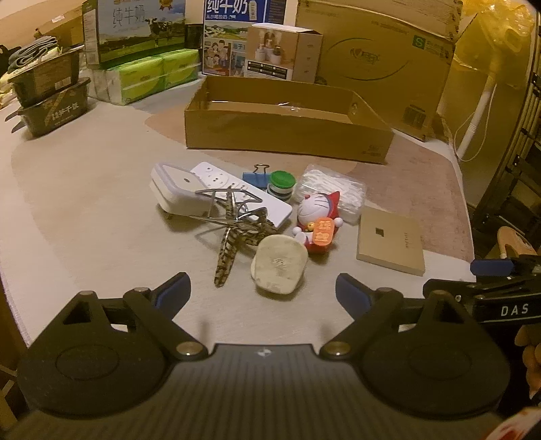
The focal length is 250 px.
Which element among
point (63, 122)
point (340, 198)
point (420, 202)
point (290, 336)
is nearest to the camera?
point (290, 336)

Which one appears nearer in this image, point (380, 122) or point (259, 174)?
point (259, 174)

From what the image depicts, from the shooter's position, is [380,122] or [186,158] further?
[380,122]

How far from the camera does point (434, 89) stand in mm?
436

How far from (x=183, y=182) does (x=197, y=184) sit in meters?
0.023

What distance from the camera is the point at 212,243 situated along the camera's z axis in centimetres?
25.8

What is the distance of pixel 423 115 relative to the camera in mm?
493

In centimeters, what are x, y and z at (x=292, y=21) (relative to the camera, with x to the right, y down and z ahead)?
(8.2, -56.2, 57.5)

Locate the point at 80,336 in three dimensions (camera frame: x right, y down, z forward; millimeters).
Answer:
(-54, 36, 53)

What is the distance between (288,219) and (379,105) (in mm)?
454

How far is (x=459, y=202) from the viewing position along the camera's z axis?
36.1cm

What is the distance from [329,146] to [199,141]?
0.667ft

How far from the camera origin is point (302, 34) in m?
0.429

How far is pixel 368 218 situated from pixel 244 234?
16.1 cm

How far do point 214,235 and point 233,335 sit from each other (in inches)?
4.38

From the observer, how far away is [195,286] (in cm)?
21.9

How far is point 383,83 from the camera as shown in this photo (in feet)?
1.648

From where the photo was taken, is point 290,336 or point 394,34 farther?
point 394,34

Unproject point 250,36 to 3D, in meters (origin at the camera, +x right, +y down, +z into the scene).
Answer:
(-0.031, -0.410, 0.477)

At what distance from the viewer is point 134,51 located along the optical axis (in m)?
0.484

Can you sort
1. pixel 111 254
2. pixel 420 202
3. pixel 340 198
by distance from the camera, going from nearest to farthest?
pixel 111 254 < pixel 340 198 < pixel 420 202

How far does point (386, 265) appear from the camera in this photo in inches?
9.98
